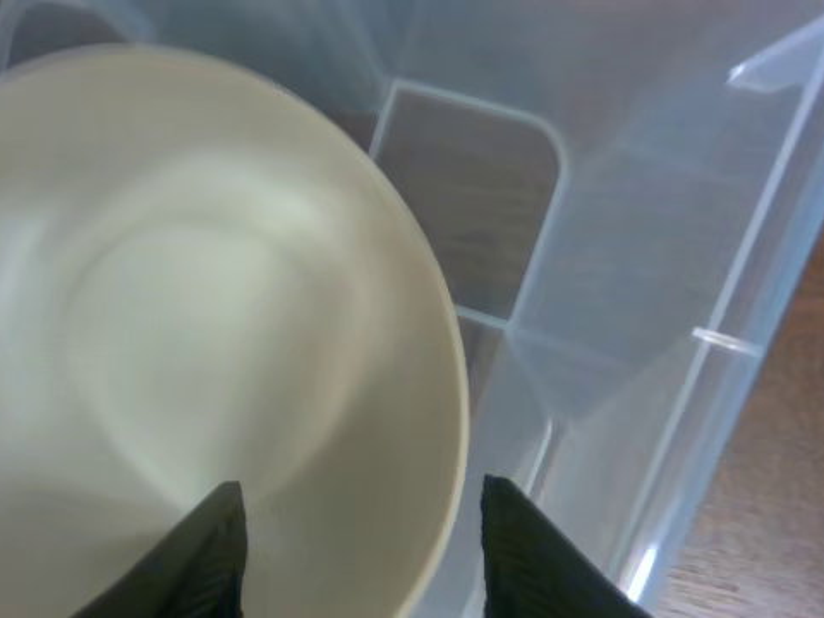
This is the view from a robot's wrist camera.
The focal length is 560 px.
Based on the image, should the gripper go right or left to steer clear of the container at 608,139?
Left
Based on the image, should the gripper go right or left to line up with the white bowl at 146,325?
Left
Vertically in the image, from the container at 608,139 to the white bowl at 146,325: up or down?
Down
